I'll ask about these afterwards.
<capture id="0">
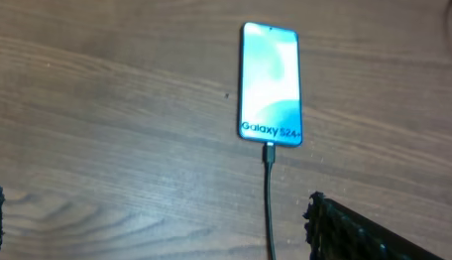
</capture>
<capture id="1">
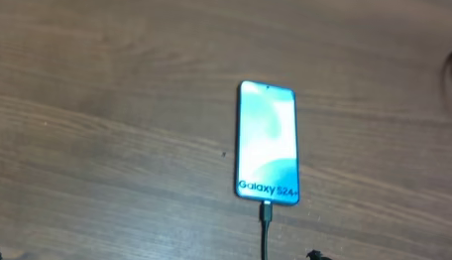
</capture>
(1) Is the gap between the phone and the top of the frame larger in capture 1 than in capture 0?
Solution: yes
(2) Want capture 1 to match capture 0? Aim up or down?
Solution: down
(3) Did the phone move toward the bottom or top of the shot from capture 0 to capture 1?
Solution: bottom
